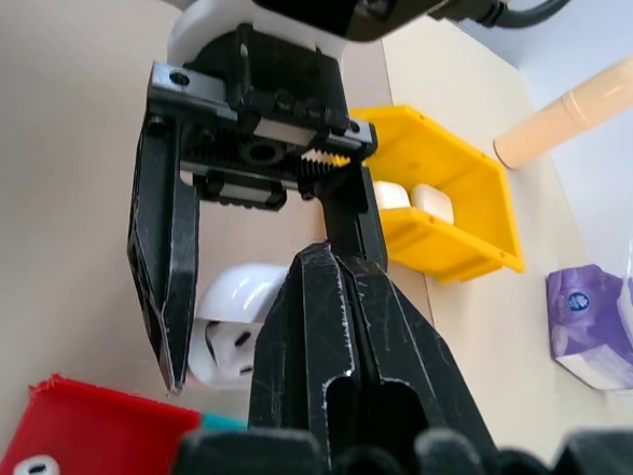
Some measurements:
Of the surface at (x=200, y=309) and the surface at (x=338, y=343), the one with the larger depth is the surface at (x=200, y=309).
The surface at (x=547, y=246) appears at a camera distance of 601 millimeters.
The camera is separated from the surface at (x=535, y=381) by 456 millimeters.
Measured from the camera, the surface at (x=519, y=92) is 789 millimeters away.
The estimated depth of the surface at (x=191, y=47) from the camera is 141 millimeters.
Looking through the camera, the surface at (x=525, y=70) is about 808 millimeters away.
